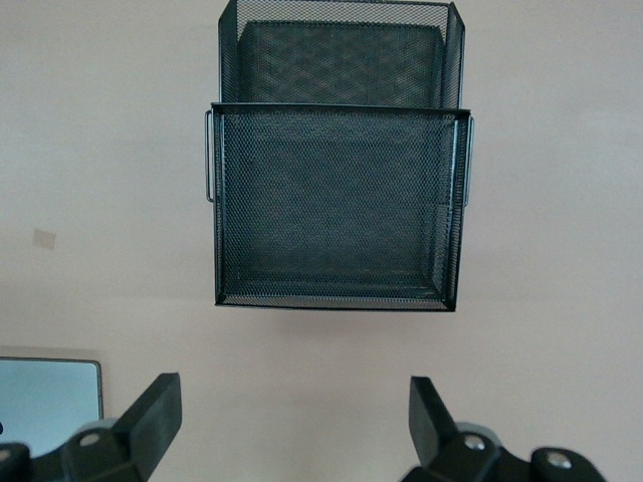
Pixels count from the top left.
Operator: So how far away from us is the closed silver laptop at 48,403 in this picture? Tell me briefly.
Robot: Approximately 575 millimeters.
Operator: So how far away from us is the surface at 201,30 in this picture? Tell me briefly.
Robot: Approximately 500 millimeters.
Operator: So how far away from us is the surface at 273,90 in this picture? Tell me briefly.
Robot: Approximately 510 millimeters.
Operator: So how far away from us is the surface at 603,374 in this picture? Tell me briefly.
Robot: Approximately 569 millimeters.
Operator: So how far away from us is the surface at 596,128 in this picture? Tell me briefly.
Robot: Approximately 518 millimeters.
